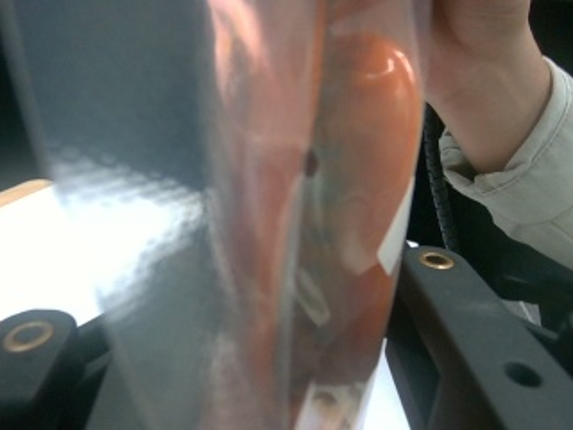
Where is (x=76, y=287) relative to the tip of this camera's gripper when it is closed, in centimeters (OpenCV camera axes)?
(-19.1, 7.1, 23.5)

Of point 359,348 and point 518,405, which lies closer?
point 518,405

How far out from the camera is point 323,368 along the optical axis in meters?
0.075

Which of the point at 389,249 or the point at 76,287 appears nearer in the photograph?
the point at 389,249

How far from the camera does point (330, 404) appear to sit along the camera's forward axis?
77mm

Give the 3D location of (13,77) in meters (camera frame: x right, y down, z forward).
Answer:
(-0.838, -0.420, 1.131)

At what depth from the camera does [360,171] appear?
7.0 centimetres

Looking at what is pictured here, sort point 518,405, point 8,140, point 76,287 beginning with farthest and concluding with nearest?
point 8,140, point 76,287, point 518,405

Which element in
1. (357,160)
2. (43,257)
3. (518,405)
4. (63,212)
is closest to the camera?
(518,405)

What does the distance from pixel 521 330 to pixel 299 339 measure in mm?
36

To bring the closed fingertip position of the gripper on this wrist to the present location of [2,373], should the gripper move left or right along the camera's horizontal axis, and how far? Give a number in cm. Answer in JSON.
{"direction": "left", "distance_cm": 3.7}

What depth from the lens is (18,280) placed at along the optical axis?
1.115 ft

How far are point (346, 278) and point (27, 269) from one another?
38.6 centimetres

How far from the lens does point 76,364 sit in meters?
0.058

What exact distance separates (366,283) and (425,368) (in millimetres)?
18

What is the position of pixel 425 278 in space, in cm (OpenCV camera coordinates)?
(2.6, 1.2, 7.4)

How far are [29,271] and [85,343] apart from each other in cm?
36.3

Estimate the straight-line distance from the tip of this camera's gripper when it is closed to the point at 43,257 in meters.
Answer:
0.369

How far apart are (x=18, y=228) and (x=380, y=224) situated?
0.475m

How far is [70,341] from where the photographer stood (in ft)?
0.191

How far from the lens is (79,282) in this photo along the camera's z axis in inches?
13.81

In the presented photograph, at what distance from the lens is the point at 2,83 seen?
1.139 m

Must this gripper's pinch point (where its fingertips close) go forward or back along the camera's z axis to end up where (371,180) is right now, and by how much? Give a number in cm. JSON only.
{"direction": "back", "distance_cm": 3.7}

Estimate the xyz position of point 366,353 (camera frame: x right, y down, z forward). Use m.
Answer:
(0.016, 0.028, 0.078)

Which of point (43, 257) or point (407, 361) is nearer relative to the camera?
point (407, 361)

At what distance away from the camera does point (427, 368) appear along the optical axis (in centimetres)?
7.1
